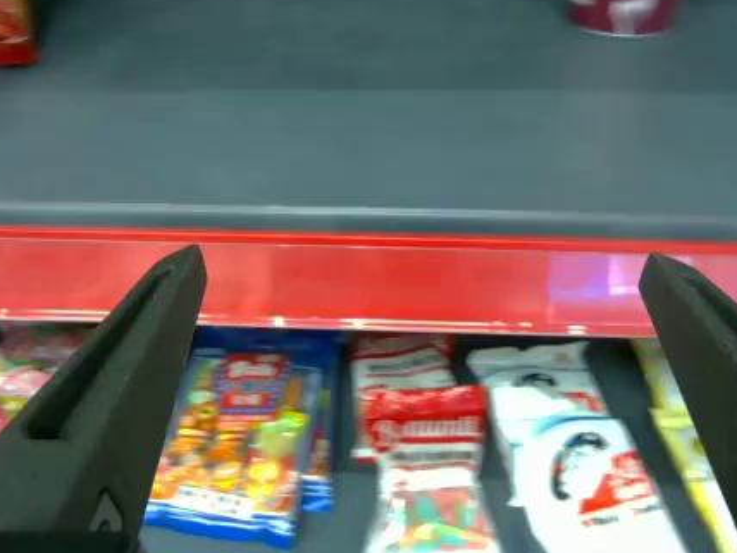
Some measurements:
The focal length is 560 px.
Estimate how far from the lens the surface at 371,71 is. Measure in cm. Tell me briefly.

From the viewpoint of this photo, the surface at 371,71 is 27.6 centimeters away.

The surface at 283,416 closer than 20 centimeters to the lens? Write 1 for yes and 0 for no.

0

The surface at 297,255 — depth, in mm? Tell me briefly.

From the viewpoint of this photo, the surface at 297,255 is 190 millimeters away.

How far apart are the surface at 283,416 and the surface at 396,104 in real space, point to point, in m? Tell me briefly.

Measured point to point, the surface at 283,416 and the surface at 396,104 are 0.320 meters apart.

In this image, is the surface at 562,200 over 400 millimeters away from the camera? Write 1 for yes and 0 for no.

0

